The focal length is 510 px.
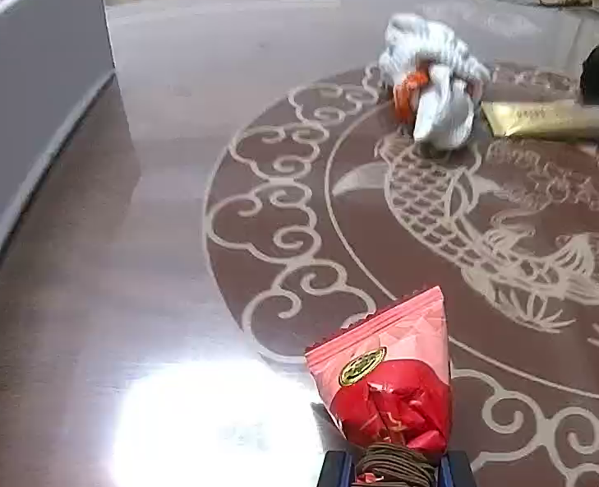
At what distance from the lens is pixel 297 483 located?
0.494 ft

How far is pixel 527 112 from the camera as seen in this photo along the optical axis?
0.968 feet

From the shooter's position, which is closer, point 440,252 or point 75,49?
point 440,252

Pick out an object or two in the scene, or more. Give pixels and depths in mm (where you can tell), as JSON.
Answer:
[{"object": "red snack packet", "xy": [394, 395], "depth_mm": 118}, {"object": "glossy brown table", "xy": [74, 345], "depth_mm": 199}, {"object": "brown hair tie", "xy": [394, 479]}]

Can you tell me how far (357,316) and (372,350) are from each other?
0.214ft

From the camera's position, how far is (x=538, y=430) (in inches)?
6.09

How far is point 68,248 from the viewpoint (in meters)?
0.243

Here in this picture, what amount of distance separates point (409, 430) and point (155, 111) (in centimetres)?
29.3

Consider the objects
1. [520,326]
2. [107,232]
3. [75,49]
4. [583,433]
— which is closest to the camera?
[583,433]

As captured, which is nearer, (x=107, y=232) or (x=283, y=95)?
(x=107, y=232)

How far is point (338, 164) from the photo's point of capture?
27.3cm

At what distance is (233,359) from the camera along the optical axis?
18.8 centimetres

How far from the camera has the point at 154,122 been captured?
32.6cm

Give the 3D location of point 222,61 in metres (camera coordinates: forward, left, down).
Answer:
(0.392, 0.066, -0.149)

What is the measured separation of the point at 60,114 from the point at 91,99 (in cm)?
5.1

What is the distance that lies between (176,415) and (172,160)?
0.163m

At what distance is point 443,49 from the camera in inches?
11.41

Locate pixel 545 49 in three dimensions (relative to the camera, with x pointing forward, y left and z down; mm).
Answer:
(413, -218, -193)
